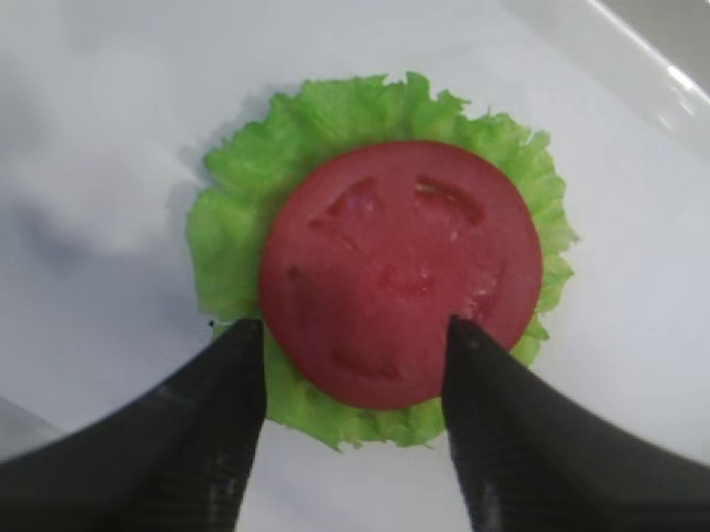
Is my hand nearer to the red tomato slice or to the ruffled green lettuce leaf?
Looks like the red tomato slice.

